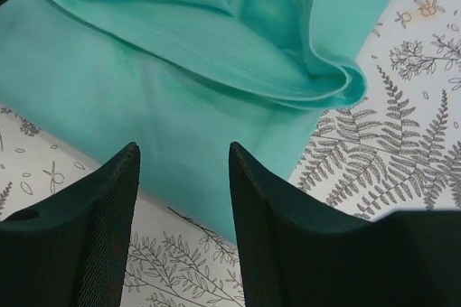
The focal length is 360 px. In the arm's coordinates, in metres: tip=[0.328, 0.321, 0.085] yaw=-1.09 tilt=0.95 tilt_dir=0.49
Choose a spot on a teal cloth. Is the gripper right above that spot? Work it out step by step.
Teal cloth: at (195, 19)
Where the gripper would land: (186, 146)
Offset right in the image ≈ 0.005 m
Offset up in the image ≈ 0.068 m
Image right, in the arm's axes = (cos(yaw), sin(yaw)) = (cos(-1.09), sin(-1.09)) = (0.462, -0.887)
Image up, in the arm's axes = (-sin(yaw), cos(yaw)) = (0.887, 0.462)
Move = offset right × image right + offset up × image up = 0.005 × (0.462, -0.887) + 0.068 × (0.887, 0.462) = (0.063, 0.027) m
New position = tip + move = (0.328, 0.321) + (0.063, 0.027) = (0.391, 0.348) m
Distance to move = √(0.063² + 0.027²) = 0.069 m
Lined up (within 0.02 m)? 0.069 ≥ 0.02, so no
